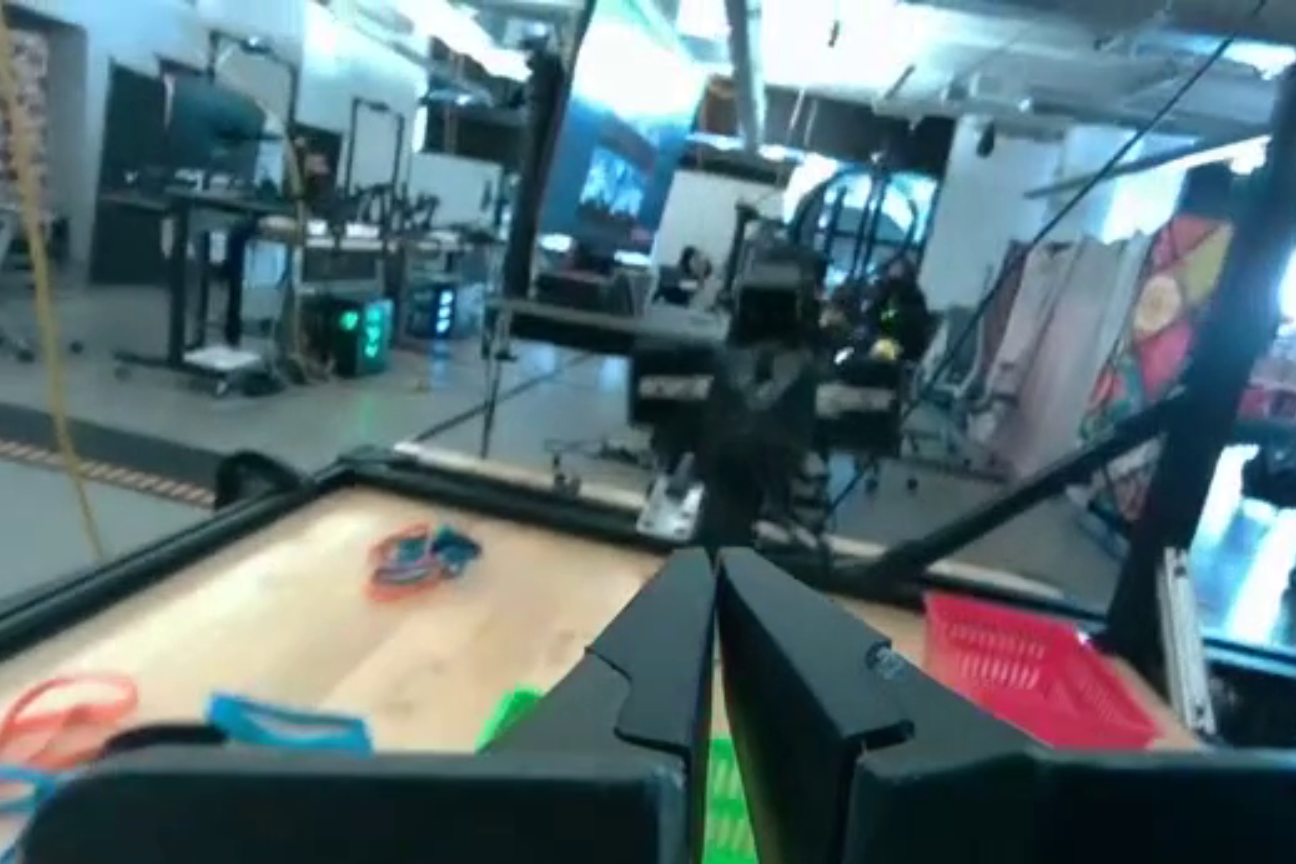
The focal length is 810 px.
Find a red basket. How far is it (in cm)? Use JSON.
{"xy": [1010, 657], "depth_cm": 59.3}
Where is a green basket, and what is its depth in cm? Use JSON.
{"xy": [730, 840], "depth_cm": 36.4}
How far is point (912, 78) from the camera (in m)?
4.264
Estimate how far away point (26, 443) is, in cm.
281.0
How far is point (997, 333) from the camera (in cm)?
429.3
